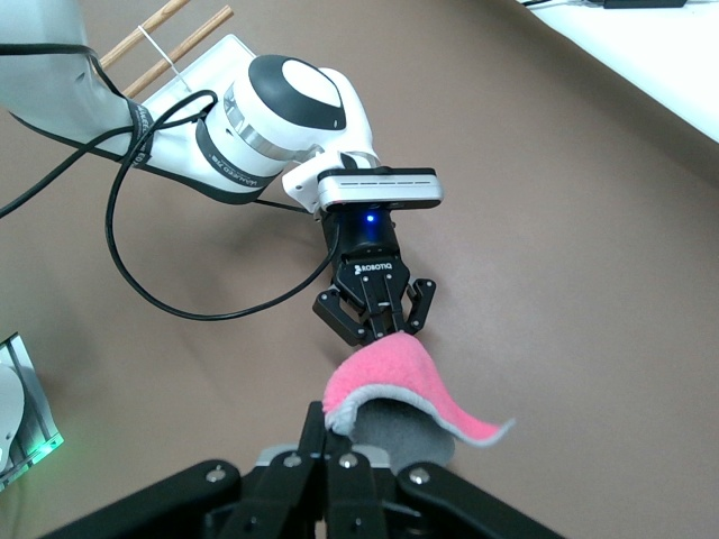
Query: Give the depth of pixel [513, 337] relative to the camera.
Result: 52 centimetres
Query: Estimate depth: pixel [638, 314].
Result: 50 centimetres
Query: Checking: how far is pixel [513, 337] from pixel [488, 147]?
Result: 26 centimetres
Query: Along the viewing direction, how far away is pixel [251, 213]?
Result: 63 centimetres
